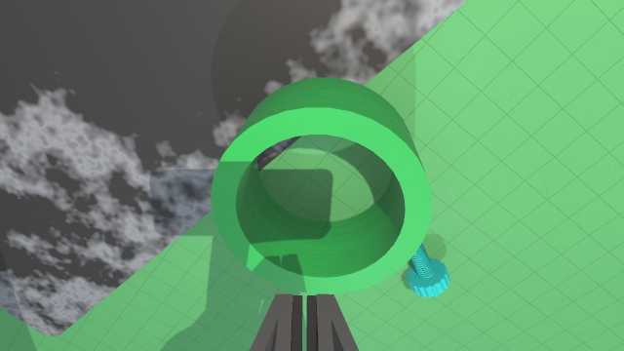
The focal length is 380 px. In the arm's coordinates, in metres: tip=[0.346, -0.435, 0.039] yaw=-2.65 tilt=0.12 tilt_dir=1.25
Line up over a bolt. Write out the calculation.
Bolt: at (427, 275)
Spot straight below the gripper: (326, 133)
Gap right in the picture ≈ 0.063 m
Gap up in the picture ≈ -0.079 m
Picture right, in the arm's axes = (cos(yaw), sin(yaw)) = (cos(-2.65), sin(-2.65)) = (-0.882, -0.472)
Picture up, in the arm's axes = (-sin(yaw), cos(yaw)) = (0.472, -0.882)
Move = gap right × picture right + gap up × picture up = 0.063 × (-0.882, -0.472) + (-0.079) × (0.472, -0.882) = (-0.093, 0.040) m
Target = tip + move = (0.346, -0.435) + (-0.093, 0.040) = (0.253, -0.395) m
Distance to move = √((-0.093)² + 0.040²) = 0.101 m
Lined up before the move (within 0.02 m)? 0.101 ≥ 0.02, so no
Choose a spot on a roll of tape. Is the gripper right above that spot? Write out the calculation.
Roll of tape: at (314, 243)
Spot straight below the gripper: (326, 133)
Gap right in the picture ≈ -0.004 m
Gap up in the picture ≈ -0.056 m
Picture right, in the arm's axes = (cos(yaw), sin(yaw)) = (cos(-2.65), sin(-2.65)) = (-0.882, -0.472)
Picture up, in the arm's axes = (-sin(yaw), cos(yaw)) = (0.472, -0.882)
Move = gap right × picture right + gap up × picture up = -0.004 × (-0.882, -0.472) + (-0.056) × (0.472, -0.882) = (-0.023, 0.051) m
Target = tip + move = (0.346, -0.435) + (-0.023, 0.051) = (0.323, -0.384) m
Distance to move = √((-0.023)² + 0.051²) = 0.056 m
Lined up (within 0.02 m)? 0.056 ≥ 0.02, so no
